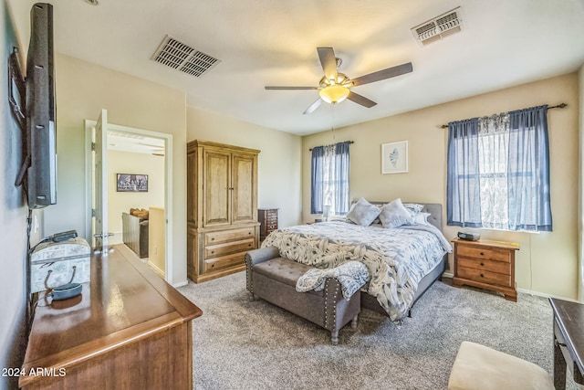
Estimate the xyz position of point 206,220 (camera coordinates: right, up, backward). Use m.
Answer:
(-1.34, -0.40, -3.73)

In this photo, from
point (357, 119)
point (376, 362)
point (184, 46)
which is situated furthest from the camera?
point (357, 119)

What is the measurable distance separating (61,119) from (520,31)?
4.72 meters

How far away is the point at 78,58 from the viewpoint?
2695mm

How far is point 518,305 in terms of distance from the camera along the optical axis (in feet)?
9.48

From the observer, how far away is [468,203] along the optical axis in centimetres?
369

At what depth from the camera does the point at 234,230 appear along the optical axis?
4.08 m

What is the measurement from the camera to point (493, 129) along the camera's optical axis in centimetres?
351

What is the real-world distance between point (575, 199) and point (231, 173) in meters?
4.72

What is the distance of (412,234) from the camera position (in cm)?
323

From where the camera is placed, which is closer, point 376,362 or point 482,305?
point 376,362

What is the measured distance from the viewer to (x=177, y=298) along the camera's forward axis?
1.20 m

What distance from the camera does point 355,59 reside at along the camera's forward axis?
8.81 ft

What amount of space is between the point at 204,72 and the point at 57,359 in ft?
10.0

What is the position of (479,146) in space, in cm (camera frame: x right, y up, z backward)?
(285, 73, -361)

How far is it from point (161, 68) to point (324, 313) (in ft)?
10.9

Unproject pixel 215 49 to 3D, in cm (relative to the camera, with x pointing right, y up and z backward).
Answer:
(-80, 152, -250)

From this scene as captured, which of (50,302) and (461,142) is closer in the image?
(50,302)

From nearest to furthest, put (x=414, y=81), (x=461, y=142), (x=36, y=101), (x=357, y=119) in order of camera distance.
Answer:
(x=36, y=101) → (x=414, y=81) → (x=461, y=142) → (x=357, y=119)

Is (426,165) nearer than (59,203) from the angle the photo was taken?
No

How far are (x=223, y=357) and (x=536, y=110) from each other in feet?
15.5

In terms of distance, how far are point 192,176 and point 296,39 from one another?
247 cm

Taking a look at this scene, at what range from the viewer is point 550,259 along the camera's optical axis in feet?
10.2
